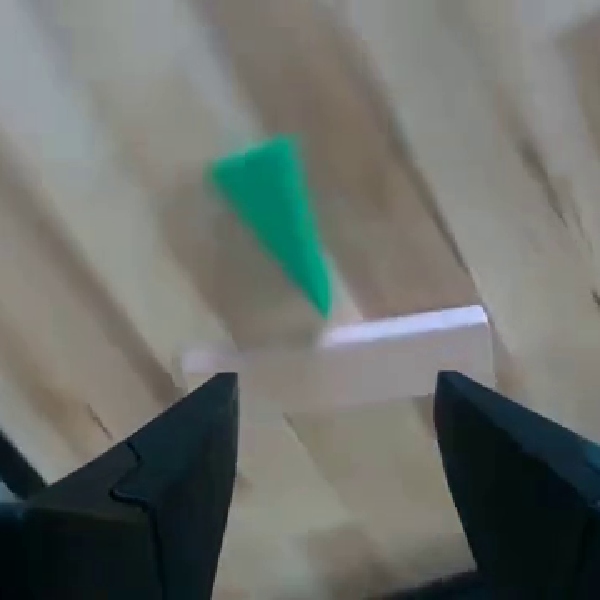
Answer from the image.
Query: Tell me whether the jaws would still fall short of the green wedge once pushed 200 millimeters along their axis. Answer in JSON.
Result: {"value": false}
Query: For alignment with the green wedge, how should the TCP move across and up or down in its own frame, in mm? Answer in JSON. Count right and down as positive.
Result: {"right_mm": -17, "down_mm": -20}
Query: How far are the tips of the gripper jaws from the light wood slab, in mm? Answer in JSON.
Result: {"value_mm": 119}
